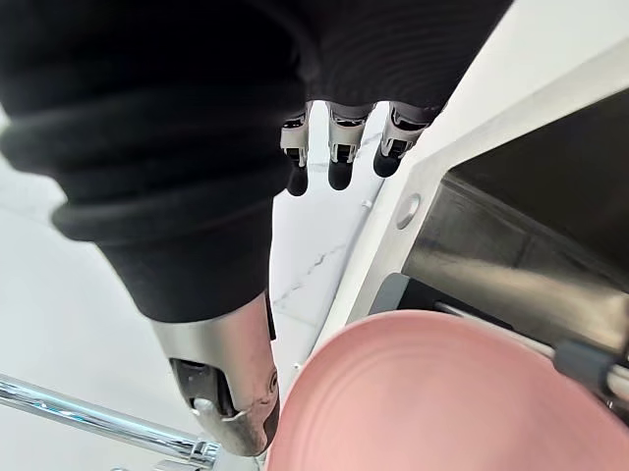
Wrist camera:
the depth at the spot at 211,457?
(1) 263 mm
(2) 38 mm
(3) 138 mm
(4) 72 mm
1
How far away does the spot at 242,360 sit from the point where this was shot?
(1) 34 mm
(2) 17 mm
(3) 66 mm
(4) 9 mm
3
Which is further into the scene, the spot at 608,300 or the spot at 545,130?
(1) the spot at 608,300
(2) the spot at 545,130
1
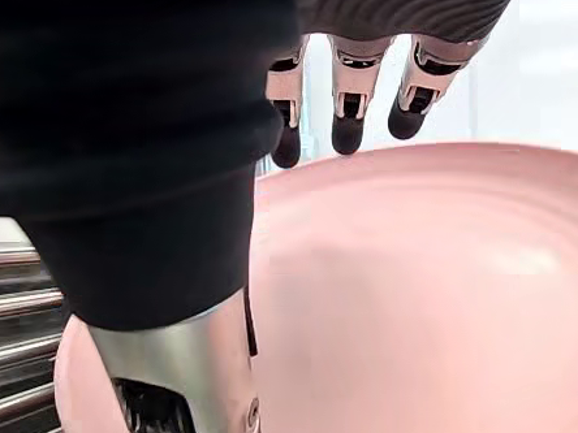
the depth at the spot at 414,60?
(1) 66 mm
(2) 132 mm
2
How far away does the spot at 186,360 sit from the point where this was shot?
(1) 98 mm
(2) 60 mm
2
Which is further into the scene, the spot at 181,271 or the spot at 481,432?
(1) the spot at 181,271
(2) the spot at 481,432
2
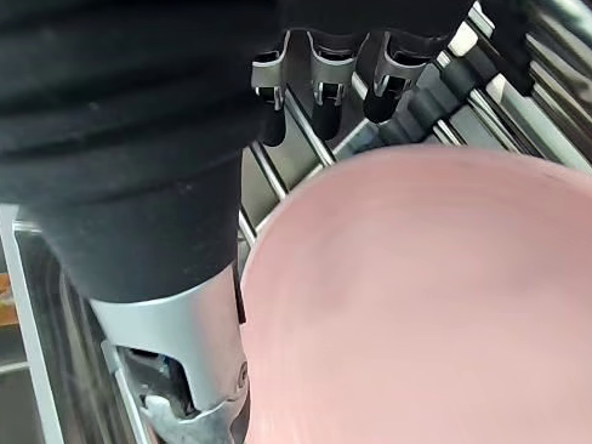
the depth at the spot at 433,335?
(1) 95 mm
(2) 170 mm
2
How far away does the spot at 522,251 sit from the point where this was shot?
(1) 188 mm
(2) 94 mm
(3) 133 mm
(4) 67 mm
3
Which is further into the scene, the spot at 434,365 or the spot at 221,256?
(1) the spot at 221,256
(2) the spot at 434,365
2
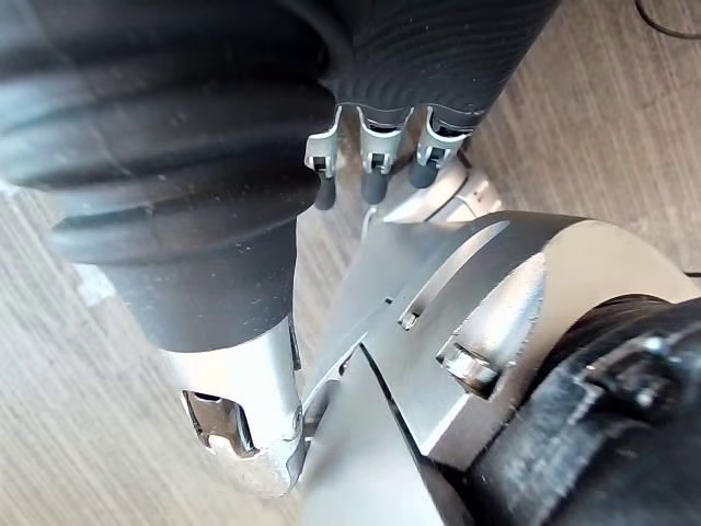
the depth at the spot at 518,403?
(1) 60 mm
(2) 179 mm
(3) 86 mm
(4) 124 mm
3
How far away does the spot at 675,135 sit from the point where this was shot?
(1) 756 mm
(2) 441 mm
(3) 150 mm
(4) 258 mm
2
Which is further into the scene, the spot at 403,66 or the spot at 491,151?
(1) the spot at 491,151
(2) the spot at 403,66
1
